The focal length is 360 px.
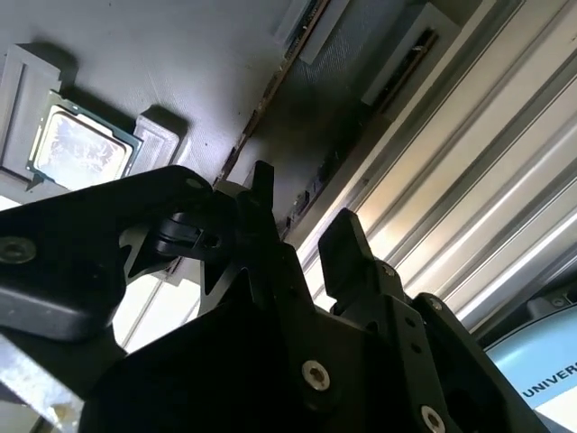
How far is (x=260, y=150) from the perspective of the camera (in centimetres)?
15.2

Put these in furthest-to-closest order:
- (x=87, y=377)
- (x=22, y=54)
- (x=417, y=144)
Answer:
(x=417, y=144)
(x=22, y=54)
(x=87, y=377)

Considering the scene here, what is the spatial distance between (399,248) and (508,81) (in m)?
0.091

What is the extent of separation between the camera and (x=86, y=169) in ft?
0.475

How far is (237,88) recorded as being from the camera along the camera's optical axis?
0.462ft

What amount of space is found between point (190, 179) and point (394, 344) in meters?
0.072

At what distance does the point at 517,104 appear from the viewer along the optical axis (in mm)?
154

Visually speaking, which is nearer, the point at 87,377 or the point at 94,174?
the point at 87,377

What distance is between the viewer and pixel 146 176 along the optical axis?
9.9cm

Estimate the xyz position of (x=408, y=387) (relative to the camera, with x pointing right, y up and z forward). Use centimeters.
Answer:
(2.3, -3.3, 6.7)

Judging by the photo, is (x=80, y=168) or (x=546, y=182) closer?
(x=80, y=168)

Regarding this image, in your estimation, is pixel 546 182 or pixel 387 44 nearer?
pixel 387 44

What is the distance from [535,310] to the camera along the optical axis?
0.631 ft

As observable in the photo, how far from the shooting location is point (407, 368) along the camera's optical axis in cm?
7.2

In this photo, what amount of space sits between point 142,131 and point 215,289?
0.076m

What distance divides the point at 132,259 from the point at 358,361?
58 mm

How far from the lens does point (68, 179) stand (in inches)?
5.80

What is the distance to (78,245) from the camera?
71mm

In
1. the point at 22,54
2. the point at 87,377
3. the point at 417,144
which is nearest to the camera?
the point at 87,377

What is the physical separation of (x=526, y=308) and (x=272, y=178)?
0.563 feet

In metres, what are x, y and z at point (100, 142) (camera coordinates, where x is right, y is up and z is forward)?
(-0.074, 0.029, 0.140)

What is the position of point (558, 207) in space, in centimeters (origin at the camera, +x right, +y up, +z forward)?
(13.7, 0.5, 17.8)

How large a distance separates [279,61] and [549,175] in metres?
0.139
